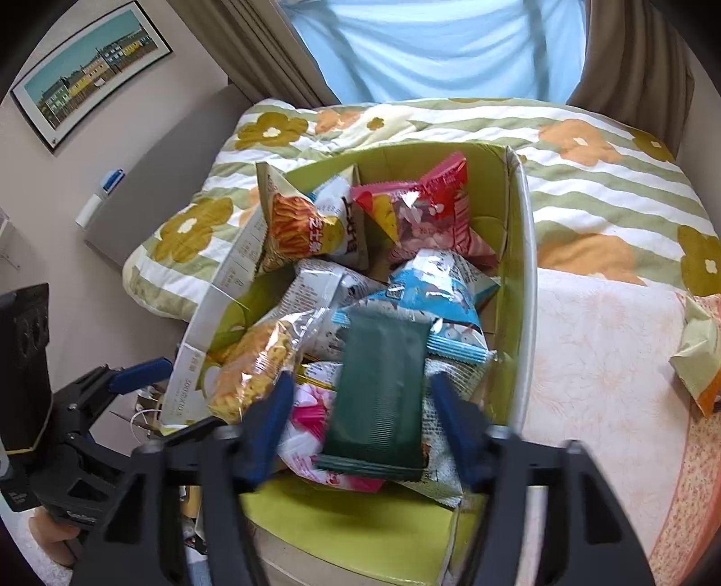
Q: Identify whichever of the spot at [127, 329] and the spot at [220, 239] lies farther from the camera. Answer in a sentence.
A: Of the pair the spot at [127, 329] and the spot at [220, 239], the one farther out is the spot at [127, 329].
Q: Identify whichever of the spot at [251, 88] and the spot at [300, 341] lies farther from the camera. Answer in a sentence.
A: Of the pair the spot at [251, 88] and the spot at [300, 341], the one farther out is the spot at [251, 88].
Q: Identify whichever of the spot at [330, 144] and the spot at [203, 435] lies farther from the camera. Answer in a sentence.
A: Of the pair the spot at [330, 144] and the spot at [203, 435], the one farther out is the spot at [330, 144].
Q: I need the actual distance from the spot at [127, 329] to the spot at [330, 144], not the on-screen one. Report lengths in cm. A rough figure will do. Answer in a sentence.
A: The spot at [127, 329] and the spot at [330, 144] sit about 111 cm from each other.
Q: If I'm looking through this camera, how far away is the spot at [460, 201] (cm)? A rough figure will do. Answer in a sentence.
A: The spot at [460, 201] appears at a camera distance of 21 cm.
